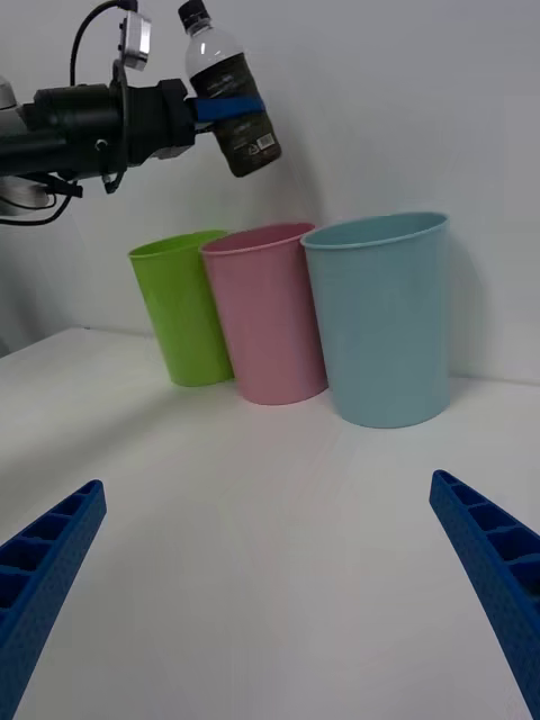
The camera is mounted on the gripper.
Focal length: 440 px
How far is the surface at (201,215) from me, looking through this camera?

Looks like 0.690 metres.

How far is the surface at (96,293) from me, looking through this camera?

Looks like 0.974 metres.

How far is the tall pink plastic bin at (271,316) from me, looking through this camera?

Looks like 0.513 metres.

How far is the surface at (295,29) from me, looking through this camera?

Looks like 0.484 metres.

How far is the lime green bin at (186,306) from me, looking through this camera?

Looks like 0.611 metres.

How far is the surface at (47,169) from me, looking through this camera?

Looks like 0.371 metres.

